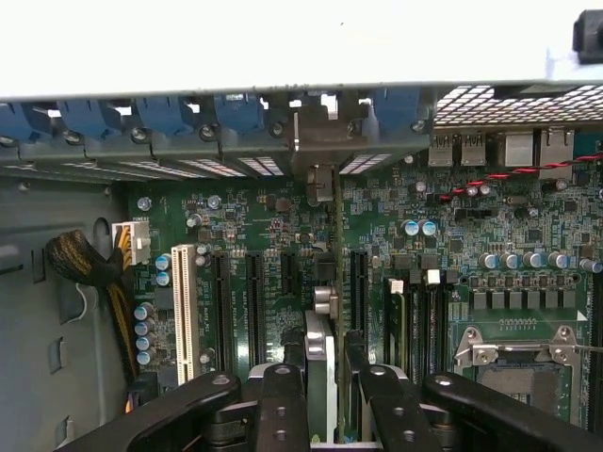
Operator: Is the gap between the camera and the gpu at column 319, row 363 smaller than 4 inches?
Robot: No.
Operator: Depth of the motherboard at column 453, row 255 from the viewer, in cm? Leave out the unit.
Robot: 21.8
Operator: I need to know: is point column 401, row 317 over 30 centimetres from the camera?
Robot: No.
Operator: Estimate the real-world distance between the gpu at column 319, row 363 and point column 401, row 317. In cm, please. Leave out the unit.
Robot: 8.5
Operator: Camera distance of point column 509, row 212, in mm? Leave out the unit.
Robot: 216
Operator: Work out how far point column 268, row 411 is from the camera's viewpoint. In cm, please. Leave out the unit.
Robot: 8.5
